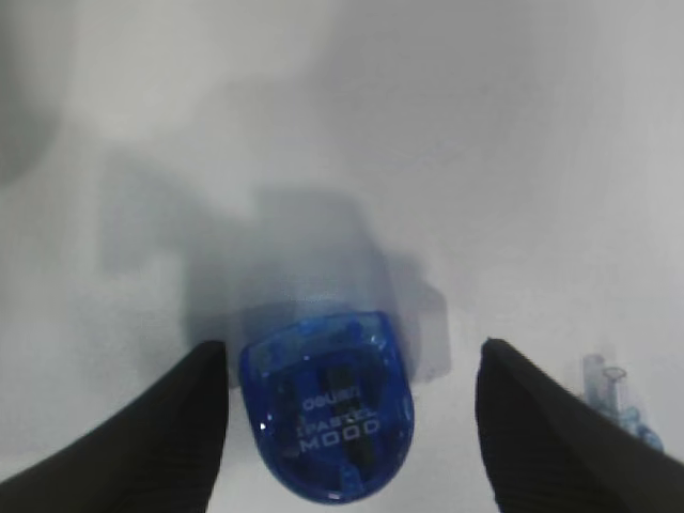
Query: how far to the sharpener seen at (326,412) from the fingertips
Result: 1.2 cm.
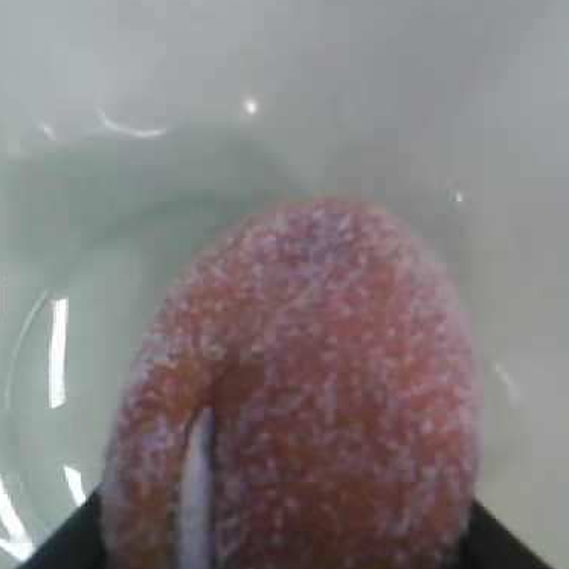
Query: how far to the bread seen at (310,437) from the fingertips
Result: 3.4 cm.
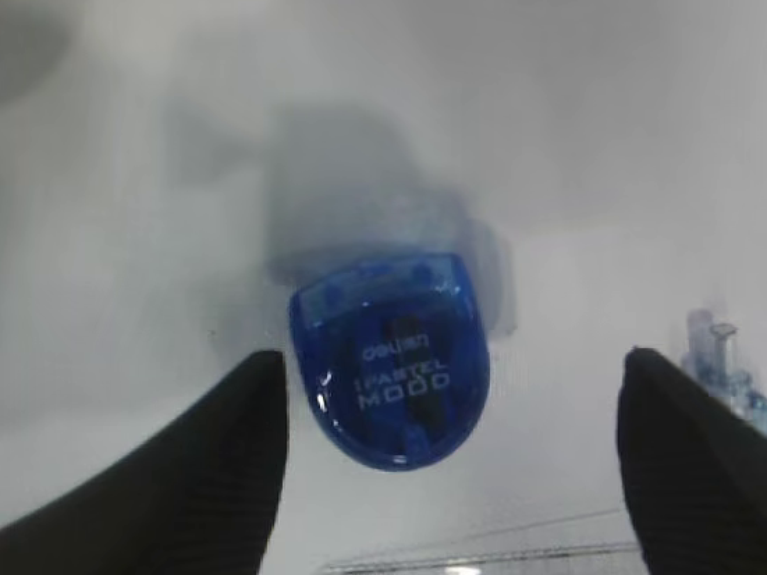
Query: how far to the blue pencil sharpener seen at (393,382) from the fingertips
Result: 1.4 cm.
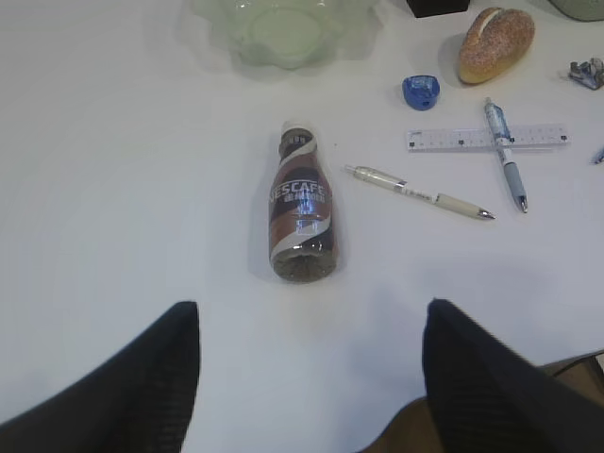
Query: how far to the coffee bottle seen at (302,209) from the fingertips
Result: 25.6 cm.
